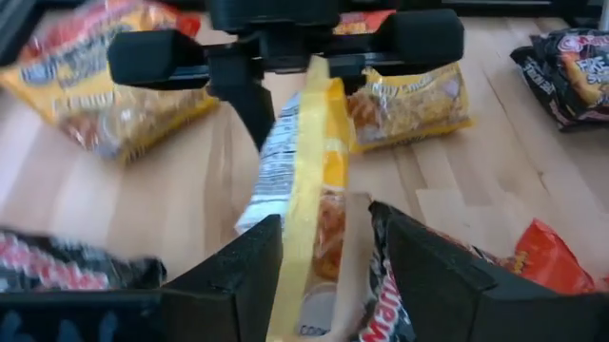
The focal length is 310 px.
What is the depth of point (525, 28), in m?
0.438
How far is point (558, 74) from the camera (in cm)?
31.9
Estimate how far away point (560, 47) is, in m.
0.324
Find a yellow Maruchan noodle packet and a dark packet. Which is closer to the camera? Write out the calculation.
Yellow Maruchan noodle packet: pixel (301, 185), depth ≈ 11.8 cm
Dark packet: pixel (48, 264), depth ≈ 19.6 cm
Depths: 11.8 < 19.6
Closer to the camera: yellow Maruchan noodle packet
